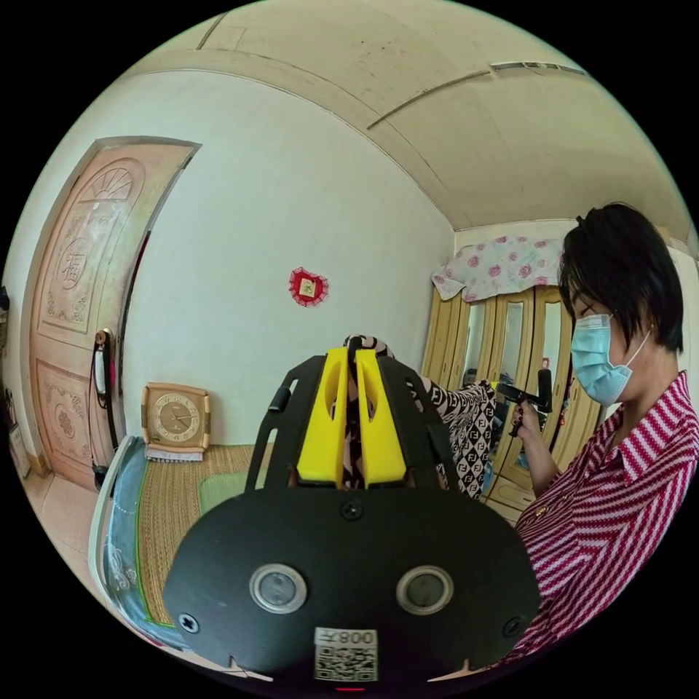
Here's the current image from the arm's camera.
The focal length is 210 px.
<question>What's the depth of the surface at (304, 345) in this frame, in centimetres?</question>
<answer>147.1 centimetres.</answer>
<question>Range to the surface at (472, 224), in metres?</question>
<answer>2.735 metres.</answer>
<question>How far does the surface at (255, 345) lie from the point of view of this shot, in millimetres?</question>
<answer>1247 millimetres.</answer>
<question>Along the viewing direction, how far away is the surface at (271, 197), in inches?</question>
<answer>44.7 inches.</answer>
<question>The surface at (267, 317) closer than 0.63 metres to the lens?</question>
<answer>No.</answer>
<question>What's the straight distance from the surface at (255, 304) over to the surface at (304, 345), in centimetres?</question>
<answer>45.1 centimetres.</answer>
